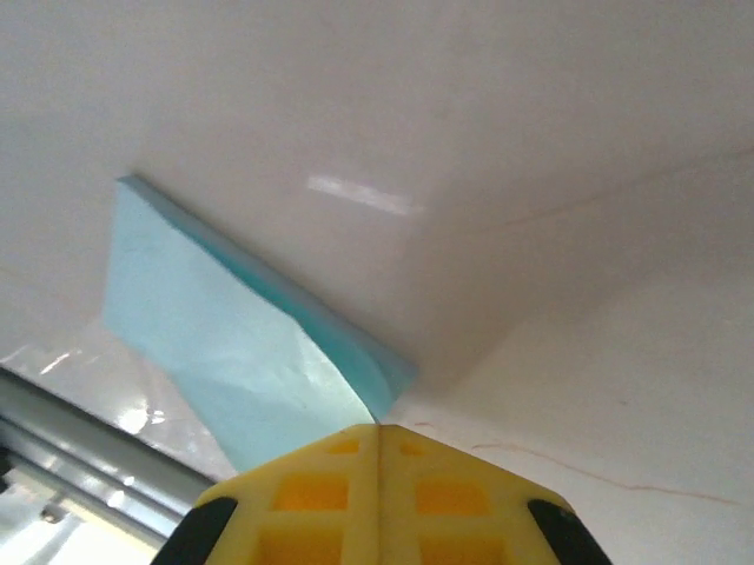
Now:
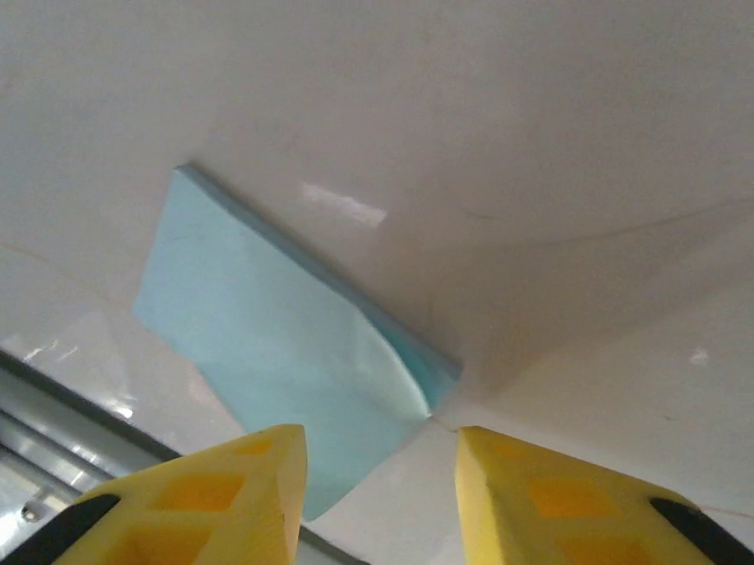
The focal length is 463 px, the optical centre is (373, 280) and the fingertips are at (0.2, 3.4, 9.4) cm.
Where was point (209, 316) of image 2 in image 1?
[170, 325]
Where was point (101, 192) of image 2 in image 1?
[55, 207]
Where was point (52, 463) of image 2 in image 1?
[74, 474]
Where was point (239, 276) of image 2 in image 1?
[190, 286]
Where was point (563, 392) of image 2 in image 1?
[519, 382]
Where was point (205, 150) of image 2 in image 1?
[145, 159]
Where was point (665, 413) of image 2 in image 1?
[618, 398]
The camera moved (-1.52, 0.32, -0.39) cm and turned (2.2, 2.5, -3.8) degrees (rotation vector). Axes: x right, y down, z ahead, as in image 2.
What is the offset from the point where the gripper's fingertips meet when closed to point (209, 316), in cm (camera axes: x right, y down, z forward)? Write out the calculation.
Match in image 1: (170, 325)
Lens distortion: small
Corrected for the turn = (170, 325) rotated by (-2.2, -2.5, 3.8) degrees = (141, 330)
Disparity in x = 141 − 209 = -68 px
Pixels from centre = 141 − 373 = -232 px
Depth = (focal length × move right − pixels from centre × move ahead) ÷ disparity = (463 × (-1.52) − (-232) × (-0.39)) ÷ (-68) = (-703.76 − 90.48) ÷ (-68) = -794.24 ÷ (-68) = 11.7 cm
Right of the camera = (x − centre x) × depth ÷ focal length = (209 − 373) × 11.7 ÷ 463 = -4.1 cm
Down from the camera = (y − centre y) × depth ÷ focal length = (316 − 280) × 11.7 ÷ 463 = 0.9 cm
From the fingertips = (right, down, depth) − fingertips = (-4.1, 0.9, 11.7) − (0.2, 3.4, 9.4) = (-4.3, -2.5, 2.3) cm
Between the fingers? no
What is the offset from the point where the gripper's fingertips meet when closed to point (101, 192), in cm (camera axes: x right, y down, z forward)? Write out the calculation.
Match in image 1: (55, 207)
Lens distortion: small
Corrected for the turn = (55, 207) rotated by (-2.2, -2.5, 3.8) degrees = (32, 201)
Disparity in x = 32 − 101 = -69 px
Pixels from centre = 32 − 373 = -341 px
Depth = (focal length × move right − pixels from centre × move ahead) ÷ disparity = (463 × (-1.52) − (-341) × (-0.39)) ÷ (-69) = (-703.76 − 132.99) ÷ (-69) = -836.75 ÷ (-69) = 12.1 cm
Right of the camera = (x − centre x) × depth ÷ focal length = (101 − 373) × 12.1 ÷ 463 = -7.1 cm
Down from the camera = (y − centre y) × depth ÷ focal length = (192 − 280) × 12.1 ÷ 463 = -2.3 cm
From the fingertips = (right, down, depth) − fingertips = (-7.1, -2.3, 12.1) − (0.2, 3.4, 9.4) = (-7.3, -5.7, 2.7) cm
Between the fingers? no
